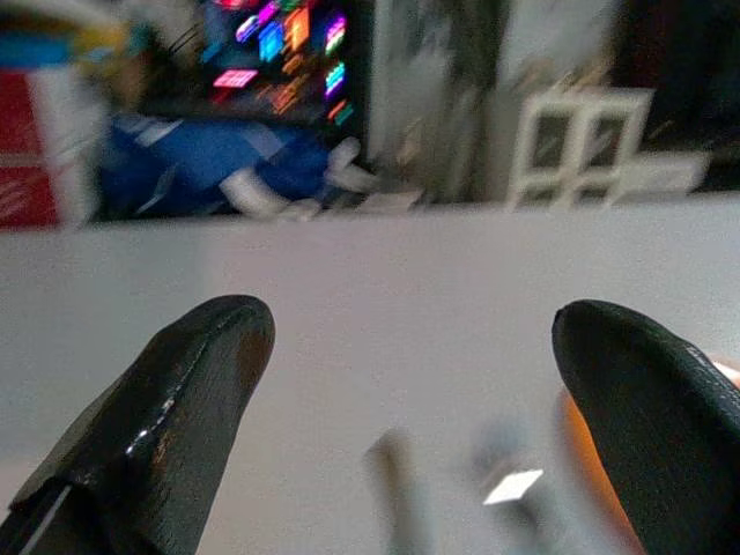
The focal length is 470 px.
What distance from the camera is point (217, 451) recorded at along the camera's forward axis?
0.254ft

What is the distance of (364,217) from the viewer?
2.482ft

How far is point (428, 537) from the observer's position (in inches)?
9.93

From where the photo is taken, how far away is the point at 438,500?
10.74 inches

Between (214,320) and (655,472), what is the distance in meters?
0.075

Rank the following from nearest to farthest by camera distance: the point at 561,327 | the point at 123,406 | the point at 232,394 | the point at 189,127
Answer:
the point at 123,406
the point at 232,394
the point at 561,327
the point at 189,127

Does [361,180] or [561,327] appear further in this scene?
[361,180]

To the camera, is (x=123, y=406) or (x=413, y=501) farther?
(x=413, y=501)

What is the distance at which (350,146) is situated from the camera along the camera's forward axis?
1006mm

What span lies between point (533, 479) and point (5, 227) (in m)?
0.675

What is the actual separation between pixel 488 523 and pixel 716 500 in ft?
0.747

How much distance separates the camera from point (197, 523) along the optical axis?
2.82 inches

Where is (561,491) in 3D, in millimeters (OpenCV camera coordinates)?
(112, 128, 282)

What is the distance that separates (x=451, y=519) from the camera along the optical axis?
262 millimetres

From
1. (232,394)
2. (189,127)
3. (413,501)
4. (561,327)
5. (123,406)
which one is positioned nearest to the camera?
(123,406)

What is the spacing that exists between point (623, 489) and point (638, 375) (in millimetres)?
20

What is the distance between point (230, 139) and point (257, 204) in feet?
0.385

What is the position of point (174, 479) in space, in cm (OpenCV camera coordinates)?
(-2.7, 2.7, 6.3)

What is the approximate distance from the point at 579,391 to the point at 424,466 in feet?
0.717

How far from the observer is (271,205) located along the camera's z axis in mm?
781

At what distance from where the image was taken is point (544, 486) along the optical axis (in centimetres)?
28.4

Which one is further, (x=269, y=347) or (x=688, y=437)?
(x=269, y=347)

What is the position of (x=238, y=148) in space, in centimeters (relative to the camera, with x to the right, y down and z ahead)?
(-22.5, -21.6, 77.4)
